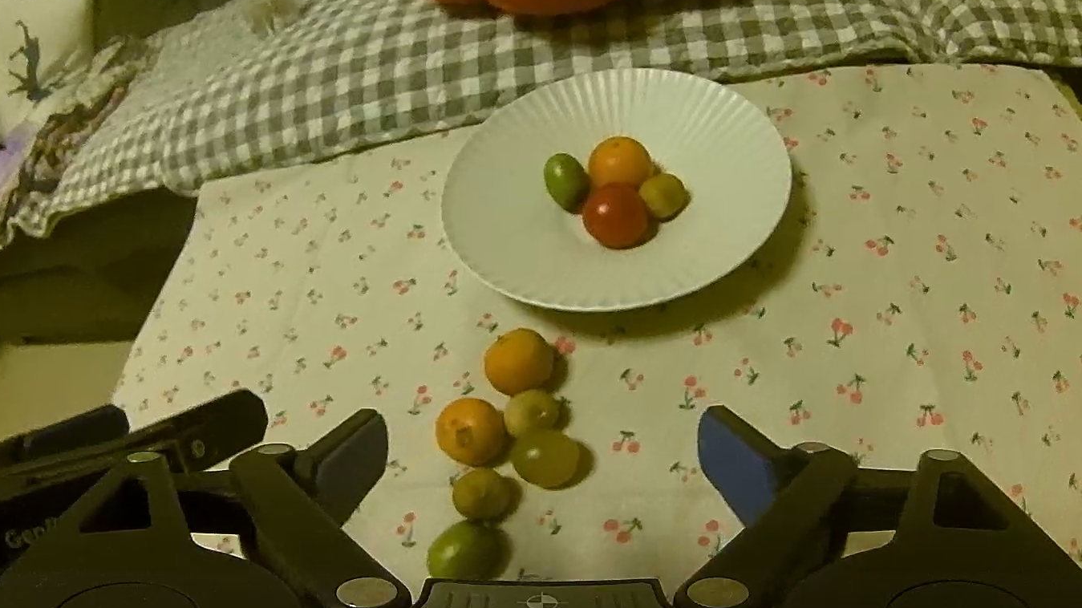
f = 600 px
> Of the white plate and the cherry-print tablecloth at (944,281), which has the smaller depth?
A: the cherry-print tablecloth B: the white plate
A
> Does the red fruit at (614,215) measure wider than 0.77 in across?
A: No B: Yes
B
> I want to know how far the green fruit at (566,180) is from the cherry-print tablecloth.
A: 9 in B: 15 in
A
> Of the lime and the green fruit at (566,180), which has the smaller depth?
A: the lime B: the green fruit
A
